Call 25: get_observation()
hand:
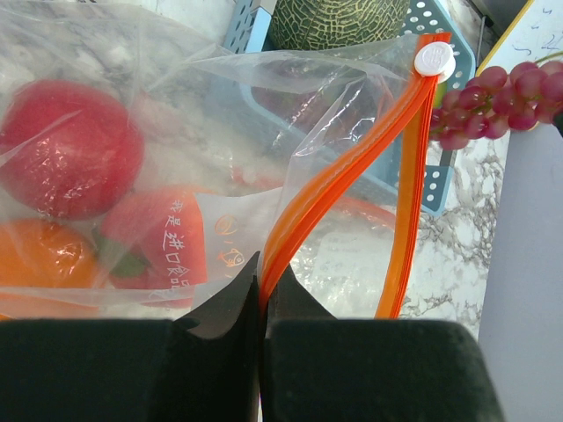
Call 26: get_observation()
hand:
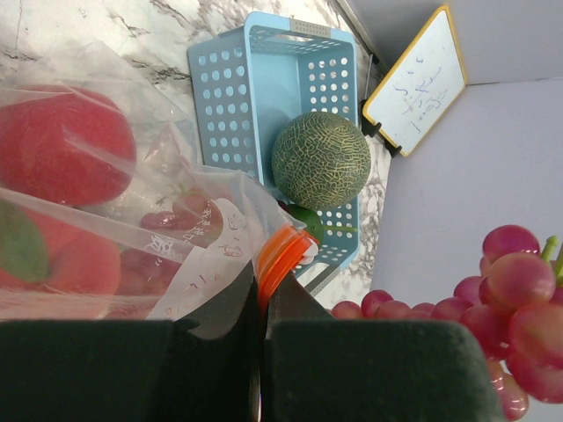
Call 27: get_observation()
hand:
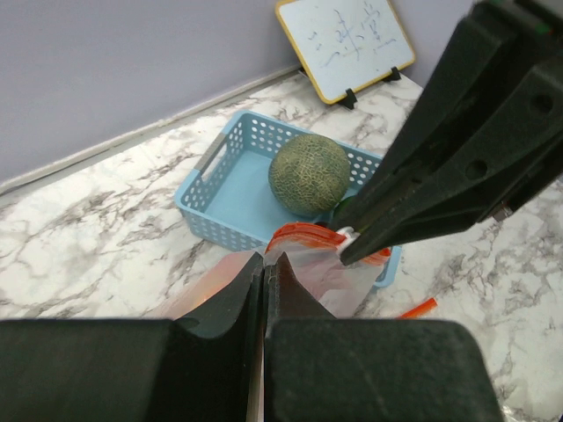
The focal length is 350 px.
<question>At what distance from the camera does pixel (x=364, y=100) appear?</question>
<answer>28.8 inches</answer>
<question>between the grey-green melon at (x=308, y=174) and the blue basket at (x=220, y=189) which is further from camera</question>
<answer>The blue basket</answer>
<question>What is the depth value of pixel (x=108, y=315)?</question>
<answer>17.2 inches</answer>
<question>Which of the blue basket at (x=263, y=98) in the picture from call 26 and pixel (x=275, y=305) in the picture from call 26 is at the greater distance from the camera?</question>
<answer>The blue basket at (x=263, y=98) in the picture from call 26</answer>
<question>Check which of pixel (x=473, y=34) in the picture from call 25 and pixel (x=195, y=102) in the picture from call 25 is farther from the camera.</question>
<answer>Pixel (x=473, y=34) in the picture from call 25</answer>
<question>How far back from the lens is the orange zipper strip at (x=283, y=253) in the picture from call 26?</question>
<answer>4.2 inches</answer>
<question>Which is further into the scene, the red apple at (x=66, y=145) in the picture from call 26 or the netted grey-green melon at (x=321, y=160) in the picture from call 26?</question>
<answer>The netted grey-green melon</answer>
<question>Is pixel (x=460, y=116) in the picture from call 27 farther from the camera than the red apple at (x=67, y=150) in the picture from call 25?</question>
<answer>No</answer>
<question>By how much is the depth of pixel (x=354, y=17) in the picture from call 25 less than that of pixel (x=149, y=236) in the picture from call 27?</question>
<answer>10.4 inches</answer>
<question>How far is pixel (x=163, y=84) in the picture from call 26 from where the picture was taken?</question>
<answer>12.2 inches</answer>
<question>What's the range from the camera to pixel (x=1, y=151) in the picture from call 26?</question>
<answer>7.9 inches</answer>
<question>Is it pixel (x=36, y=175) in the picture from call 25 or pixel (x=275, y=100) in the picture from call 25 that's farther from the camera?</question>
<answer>Pixel (x=275, y=100) in the picture from call 25</answer>
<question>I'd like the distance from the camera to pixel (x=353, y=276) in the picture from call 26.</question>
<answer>28.5 inches</answer>
